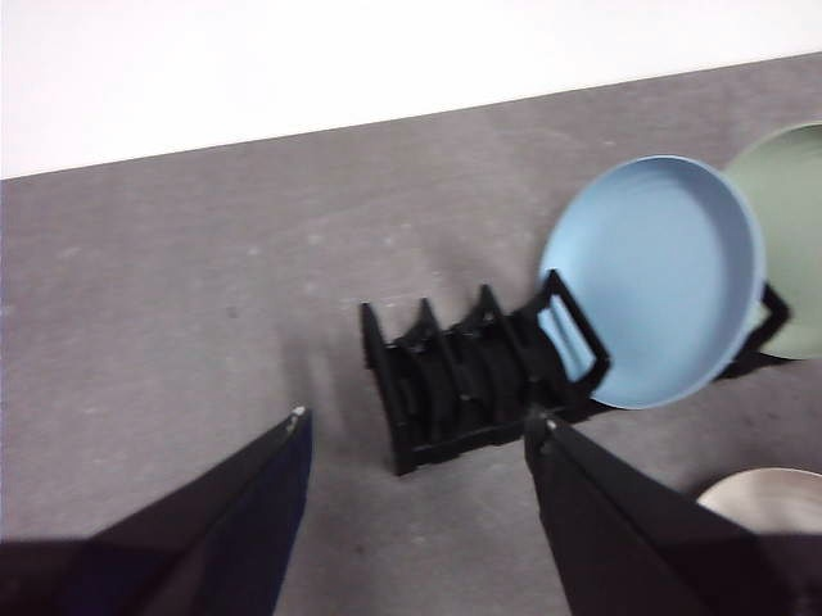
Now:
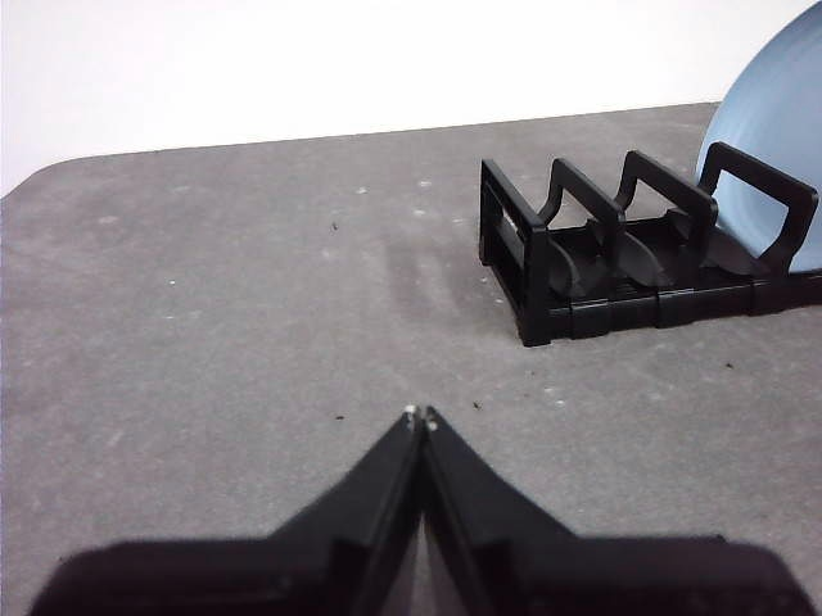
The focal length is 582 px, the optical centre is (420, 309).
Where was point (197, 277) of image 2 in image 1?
[114, 400]
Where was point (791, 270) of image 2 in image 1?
[590, 397]
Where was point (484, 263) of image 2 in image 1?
[368, 367]
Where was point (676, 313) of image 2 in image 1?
[507, 435]
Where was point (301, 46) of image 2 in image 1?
[168, 66]
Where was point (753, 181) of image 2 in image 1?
[574, 318]
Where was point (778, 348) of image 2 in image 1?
hidden
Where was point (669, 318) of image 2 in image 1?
[503, 438]
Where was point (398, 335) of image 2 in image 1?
hidden
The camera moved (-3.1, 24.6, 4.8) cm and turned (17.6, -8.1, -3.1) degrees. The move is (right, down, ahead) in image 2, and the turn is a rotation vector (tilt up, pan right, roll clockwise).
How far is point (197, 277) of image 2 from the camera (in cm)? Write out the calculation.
In image 1: (114, 400)
Lens distortion: small
Without the rotation = (114, 400) rotated by (-17.6, 8.1, 3.1) degrees = (180, 570)
Disparity in y = 570 - 277 = 293 px
Pixels from centre = 570 - 309 = 261 px
Depth = (focal length * move down - pixels from centre * move ahead) / disparity = (582 * 24.6 - 261 * 4.8) / 293 = (14317.2 - 1252.8) / 293 = 13064.4 / 293 = 44.6 cm
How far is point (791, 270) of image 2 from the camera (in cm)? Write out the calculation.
In image 1: (590, 397)
Lens distortion: small
Without the rotation = (590, 397) rotated by (-17.6, 8.1, 3.1) degrees = (697, 621)
Disparity in y = 621 - 270 = 351 px
Pixels from centre = 621 - 309 = 312 px
Depth = (focal length * move down - pixels from centre * move ahead) / disparity = (582 * 24.6 - 312 * 4.8) / 351 = (14317.2 - 1497.6) / 351 = 12819.6 / 351 = 36.5 cm
